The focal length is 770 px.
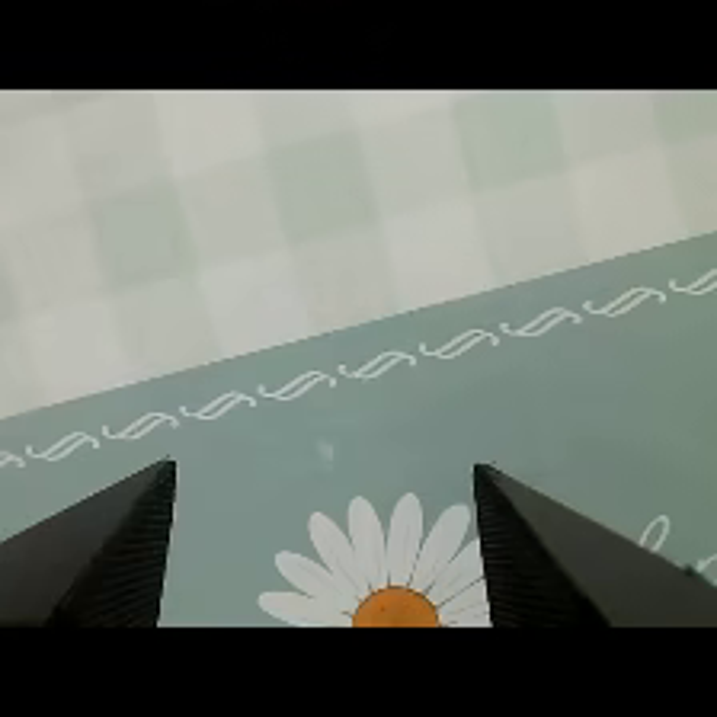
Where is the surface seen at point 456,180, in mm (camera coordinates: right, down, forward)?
(50, -78, 314)

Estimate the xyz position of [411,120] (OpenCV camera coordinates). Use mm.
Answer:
(31, -102, 312)

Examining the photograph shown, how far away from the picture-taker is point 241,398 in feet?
1.069

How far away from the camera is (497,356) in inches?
12.60

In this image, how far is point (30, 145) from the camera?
0.319 metres

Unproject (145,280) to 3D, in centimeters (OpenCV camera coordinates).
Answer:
(-7.9, -3.8, 32.2)

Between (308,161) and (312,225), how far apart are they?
0.026 metres

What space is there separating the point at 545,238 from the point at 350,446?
0.387 feet

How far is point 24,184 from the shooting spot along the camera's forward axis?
0.320 meters

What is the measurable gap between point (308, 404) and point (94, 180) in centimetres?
12.9

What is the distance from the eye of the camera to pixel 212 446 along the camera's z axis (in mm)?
328

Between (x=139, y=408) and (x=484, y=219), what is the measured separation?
0.541 ft

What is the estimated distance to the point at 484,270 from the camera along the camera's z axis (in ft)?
1.040

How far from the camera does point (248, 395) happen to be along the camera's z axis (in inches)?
12.81

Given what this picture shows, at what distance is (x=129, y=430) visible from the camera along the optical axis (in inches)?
12.94

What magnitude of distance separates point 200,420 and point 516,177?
166 mm

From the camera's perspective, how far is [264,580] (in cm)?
33.1

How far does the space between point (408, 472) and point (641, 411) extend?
0.100 metres
